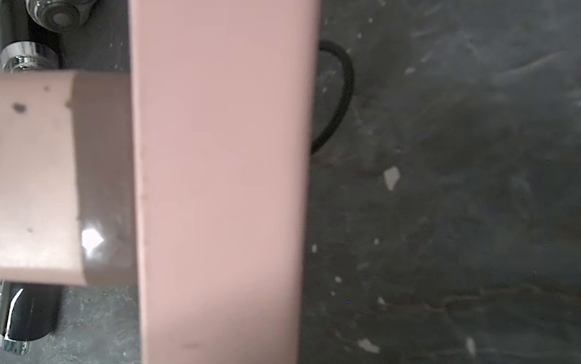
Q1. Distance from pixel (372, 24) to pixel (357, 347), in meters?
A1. 0.093 m

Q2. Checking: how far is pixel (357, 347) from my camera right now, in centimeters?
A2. 11.9 cm

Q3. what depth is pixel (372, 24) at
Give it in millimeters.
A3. 120 mm

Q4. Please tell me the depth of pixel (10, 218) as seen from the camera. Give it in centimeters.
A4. 6.5 cm

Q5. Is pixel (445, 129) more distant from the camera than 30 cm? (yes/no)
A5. No

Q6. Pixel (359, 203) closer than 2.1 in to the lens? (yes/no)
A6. No

